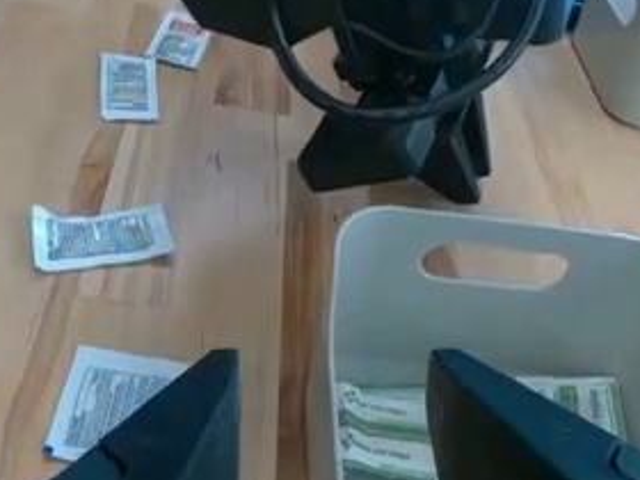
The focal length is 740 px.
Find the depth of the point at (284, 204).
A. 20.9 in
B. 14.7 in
B.

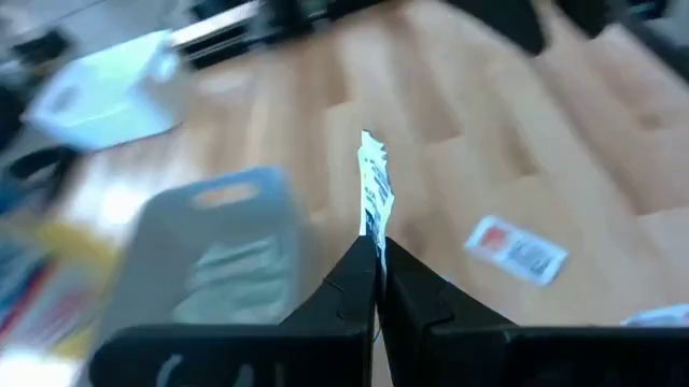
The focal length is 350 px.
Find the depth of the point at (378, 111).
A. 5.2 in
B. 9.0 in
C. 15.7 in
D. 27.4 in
C.

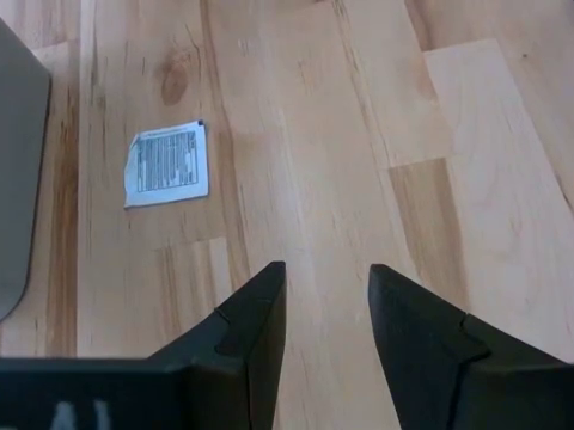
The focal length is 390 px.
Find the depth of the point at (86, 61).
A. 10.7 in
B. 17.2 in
A.

